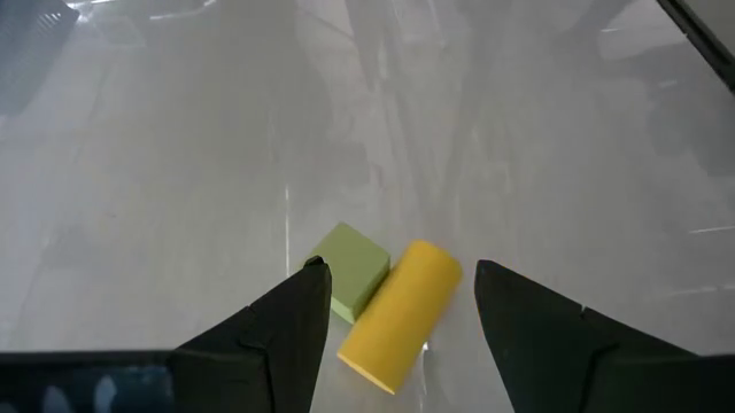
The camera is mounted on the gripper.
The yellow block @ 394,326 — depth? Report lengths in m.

Approximately 0.153 metres.

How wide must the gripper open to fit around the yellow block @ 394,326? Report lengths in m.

Approximately 0.029 metres.

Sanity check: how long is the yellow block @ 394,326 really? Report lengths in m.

Approximately 0.063 metres.

